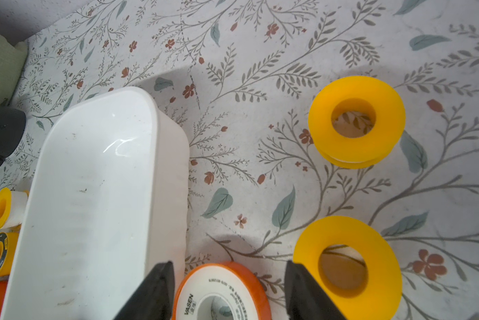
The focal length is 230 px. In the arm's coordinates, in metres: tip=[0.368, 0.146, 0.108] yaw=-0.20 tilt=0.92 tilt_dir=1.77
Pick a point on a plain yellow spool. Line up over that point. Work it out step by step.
Plain yellow spool: at (367, 304)
Going straight down, the gripper lands at: (287, 260)
Offset right in the image ≈ 0.049 m
Offset up in the image ≈ -0.018 m
Image right, in the arm's axes = (cos(yaw), sin(yaw)) = (cos(-0.20), sin(-0.20)) = (0.980, -0.199)
Image up, in the arm's axes = (-sin(yaw), cos(yaw)) = (0.199, 0.980)
Move = offset right × image right + offset up × image up = 0.049 × (0.980, -0.199) + (-0.018) × (0.199, 0.980) = (0.044, -0.027) m
Target = tip + move = (0.368, 0.146) + (0.044, -0.027) = (0.412, 0.119) m
Length of the move = √(0.044² + (-0.027)²) = 0.052 m
Lined up already (within 0.02 m)? 0.052 ≥ 0.02, so no
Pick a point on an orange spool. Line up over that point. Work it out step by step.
Orange spool: at (222, 319)
Going straight down, the gripper lands at: (287, 260)
Offset right in the image ≈ -0.056 m
Offset up in the image ≈ -0.043 m
Image right, in the arm's axes = (cos(yaw), sin(yaw)) = (cos(-0.20), sin(-0.20)) = (0.980, -0.199)
Image up, in the arm's axes = (-sin(yaw), cos(yaw)) = (0.199, 0.980)
Move = offset right × image right + offset up × image up = -0.056 × (0.980, -0.199) + (-0.043) × (0.199, 0.980) = (-0.063, -0.031) m
Target = tip + move = (0.368, 0.146) + (-0.063, -0.031) = (0.305, 0.115) m
Length of the move = √((-0.063)² + (-0.031)²) = 0.070 m
Lined up already (within 0.02 m)? 0.070 ≥ 0.02, so no
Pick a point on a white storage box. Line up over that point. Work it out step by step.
White storage box: at (105, 224)
Going straight down, the gripper lands at: (287, 260)
Offset right in the image ≈ -0.207 m
Offset up in the image ≈ 0.028 m
Image right, in the arm's axes = (cos(yaw), sin(yaw)) = (cos(-0.20), sin(-0.20)) = (0.980, -0.199)
Image up, in the arm's axes = (-sin(yaw), cos(yaw)) = (0.199, 0.980)
Move = offset right × image right + offset up × image up = -0.207 × (0.980, -0.199) + 0.028 × (0.199, 0.980) = (-0.197, 0.069) m
Target = tip + move = (0.368, 0.146) + (-0.197, 0.069) = (0.171, 0.215) m
Length of the move = √((-0.197)² + 0.069²) = 0.209 m
Lined up already (within 0.02 m)? 0.209 ≥ 0.02, so no
